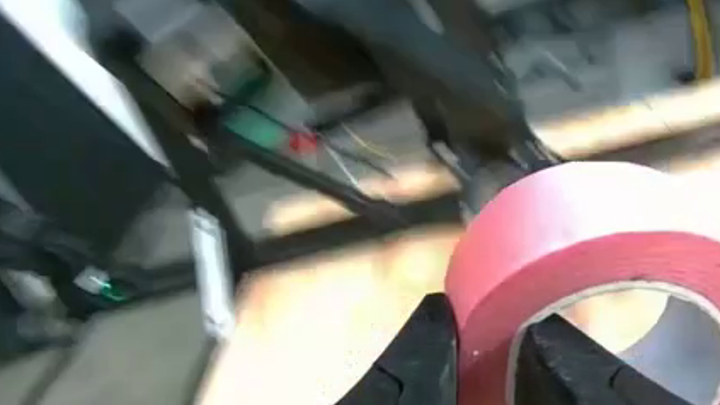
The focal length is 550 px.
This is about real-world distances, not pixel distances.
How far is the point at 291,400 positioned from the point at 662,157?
1.705 ft

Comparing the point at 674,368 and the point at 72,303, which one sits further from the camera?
the point at 72,303

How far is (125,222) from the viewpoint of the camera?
322.7 centimetres

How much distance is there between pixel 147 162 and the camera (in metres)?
3.405

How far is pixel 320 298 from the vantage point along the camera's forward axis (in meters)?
0.663

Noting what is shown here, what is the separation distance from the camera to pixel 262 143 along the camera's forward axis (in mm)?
708

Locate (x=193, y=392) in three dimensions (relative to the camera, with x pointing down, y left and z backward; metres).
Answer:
(0.200, 0.173, -0.600)

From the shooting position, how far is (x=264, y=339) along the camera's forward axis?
2.083ft

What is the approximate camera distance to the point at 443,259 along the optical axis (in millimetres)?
640

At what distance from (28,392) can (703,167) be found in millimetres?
2652

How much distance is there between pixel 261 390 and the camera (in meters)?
0.564

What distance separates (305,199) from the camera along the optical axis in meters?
0.887

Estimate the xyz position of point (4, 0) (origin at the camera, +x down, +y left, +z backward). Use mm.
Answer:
(-949, 1660, -2884)

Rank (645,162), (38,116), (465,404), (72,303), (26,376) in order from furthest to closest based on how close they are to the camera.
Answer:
1. (38,116)
2. (26,376)
3. (72,303)
4. (645,162)
5. (465,404)

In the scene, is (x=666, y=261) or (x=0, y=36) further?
(x=0, y=36)

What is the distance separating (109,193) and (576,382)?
3289mm

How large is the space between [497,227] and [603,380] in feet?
0.127
